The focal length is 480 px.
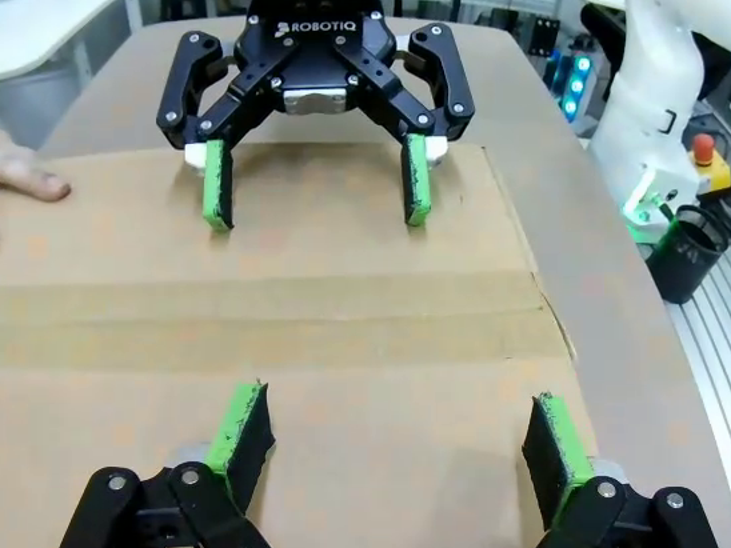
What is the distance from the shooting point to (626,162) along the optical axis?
543 millimetres

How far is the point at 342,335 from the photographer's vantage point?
0.615 feet

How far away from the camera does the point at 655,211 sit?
56.7 cm

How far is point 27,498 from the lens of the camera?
0.132 meters

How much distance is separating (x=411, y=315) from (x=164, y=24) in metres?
0.713

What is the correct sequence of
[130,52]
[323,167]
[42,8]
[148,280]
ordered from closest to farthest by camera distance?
[148,280]
[323,167]
[130,52]
[42,8]

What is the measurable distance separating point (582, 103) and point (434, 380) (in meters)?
1.995

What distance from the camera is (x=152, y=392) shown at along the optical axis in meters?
0.167

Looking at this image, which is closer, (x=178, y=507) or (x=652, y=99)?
(x=178, y=507)

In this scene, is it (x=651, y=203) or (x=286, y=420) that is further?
(x=651, y=203)

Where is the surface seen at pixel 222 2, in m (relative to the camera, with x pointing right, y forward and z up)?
(-0.813, 2.363, 1.542)

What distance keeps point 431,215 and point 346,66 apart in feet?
0.277

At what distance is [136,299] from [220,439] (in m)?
0.106

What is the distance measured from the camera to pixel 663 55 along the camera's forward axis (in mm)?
448

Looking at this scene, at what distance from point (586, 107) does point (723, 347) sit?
1.704 metres

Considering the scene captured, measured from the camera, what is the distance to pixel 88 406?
0.160 meters

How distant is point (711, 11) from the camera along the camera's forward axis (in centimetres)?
35.9

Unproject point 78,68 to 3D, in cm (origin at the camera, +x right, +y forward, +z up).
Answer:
(-64.3, 88.2, 46.2)

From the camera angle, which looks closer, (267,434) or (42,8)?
(267,434)

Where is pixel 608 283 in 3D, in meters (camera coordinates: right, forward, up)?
(0.196, 0.356, -0.007)

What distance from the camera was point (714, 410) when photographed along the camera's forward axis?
0.420 metres

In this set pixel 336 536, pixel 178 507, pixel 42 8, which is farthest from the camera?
pixel 42 8

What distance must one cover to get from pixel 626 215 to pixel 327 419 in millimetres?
557
